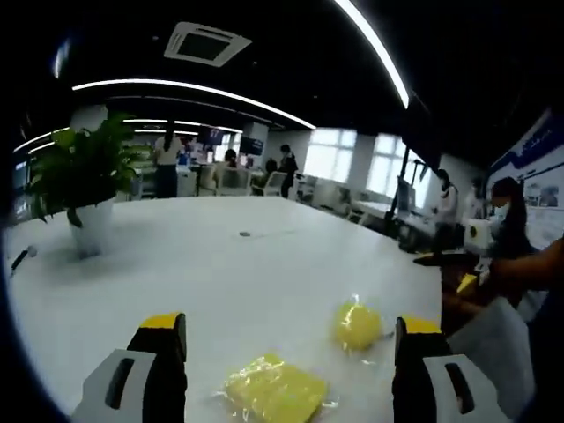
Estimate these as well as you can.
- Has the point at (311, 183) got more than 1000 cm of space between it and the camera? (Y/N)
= N.
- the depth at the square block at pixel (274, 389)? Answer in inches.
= 5.0
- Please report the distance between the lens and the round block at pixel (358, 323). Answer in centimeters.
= 23.6
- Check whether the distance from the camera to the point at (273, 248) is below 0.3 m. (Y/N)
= N.
